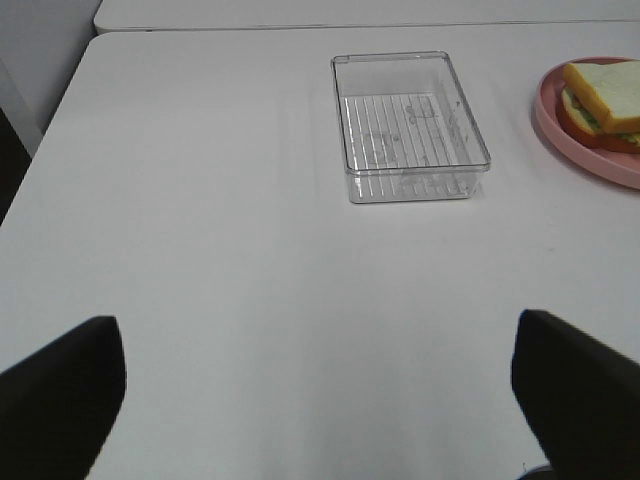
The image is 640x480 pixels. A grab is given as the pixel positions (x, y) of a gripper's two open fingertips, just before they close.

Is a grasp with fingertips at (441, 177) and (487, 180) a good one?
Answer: No

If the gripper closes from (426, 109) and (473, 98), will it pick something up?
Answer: Yes

